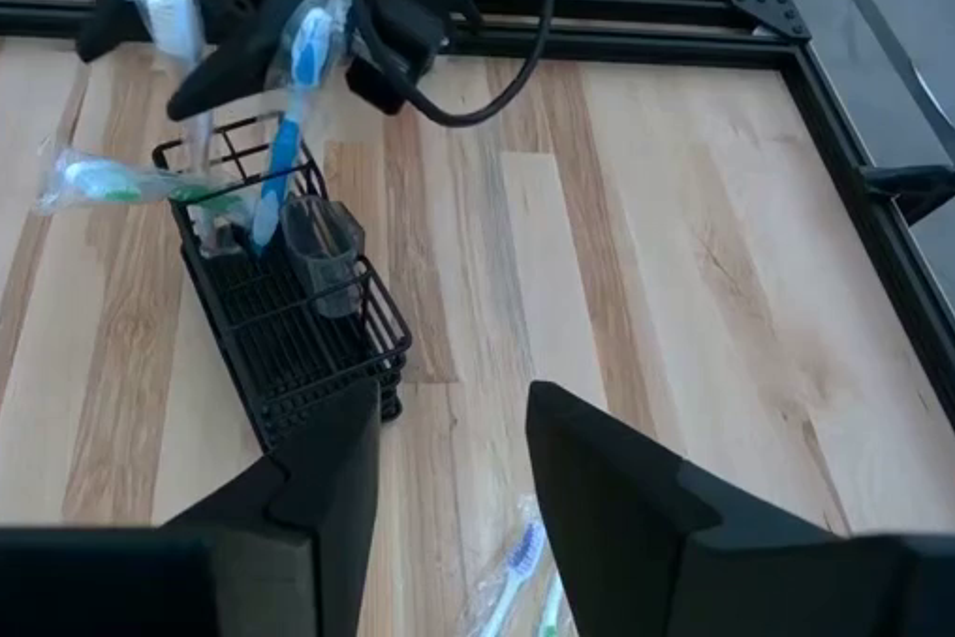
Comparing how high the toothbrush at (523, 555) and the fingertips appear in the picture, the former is lower.
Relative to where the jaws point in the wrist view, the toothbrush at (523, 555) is 18.7 cm down.
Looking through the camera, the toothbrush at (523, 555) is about 32.6 cm away.
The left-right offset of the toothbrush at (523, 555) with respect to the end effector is 5.7 cm right.
